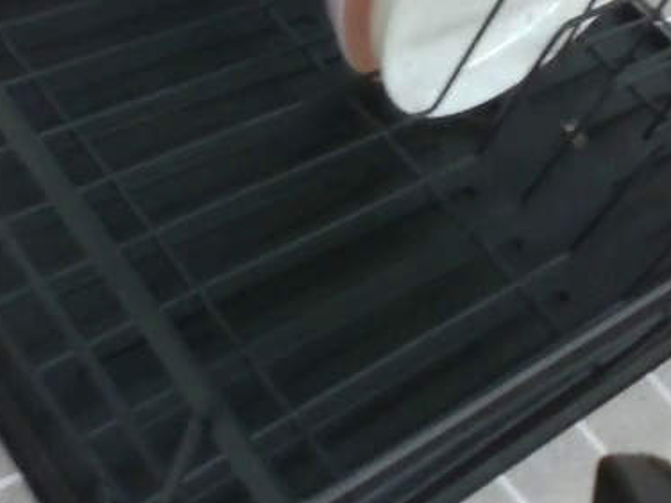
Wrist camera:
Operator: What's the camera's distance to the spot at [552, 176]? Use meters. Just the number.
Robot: 0.499
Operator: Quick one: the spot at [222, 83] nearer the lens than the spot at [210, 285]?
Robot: no
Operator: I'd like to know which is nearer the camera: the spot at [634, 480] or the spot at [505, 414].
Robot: spot at [634, 480]
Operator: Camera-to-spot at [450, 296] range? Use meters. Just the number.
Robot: 0.438
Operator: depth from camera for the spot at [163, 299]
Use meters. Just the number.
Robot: 0.395
